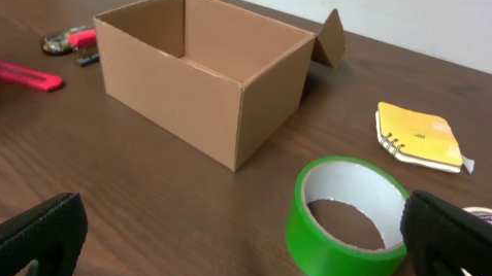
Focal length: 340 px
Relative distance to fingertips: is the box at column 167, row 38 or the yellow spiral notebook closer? yellow spiral notebook
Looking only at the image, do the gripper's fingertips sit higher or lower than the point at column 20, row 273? higher
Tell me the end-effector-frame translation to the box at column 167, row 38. left by 0.099 m; down by 0.043 m; forward by 0.355 m
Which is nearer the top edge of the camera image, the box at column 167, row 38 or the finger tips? the box at column 167, row 38
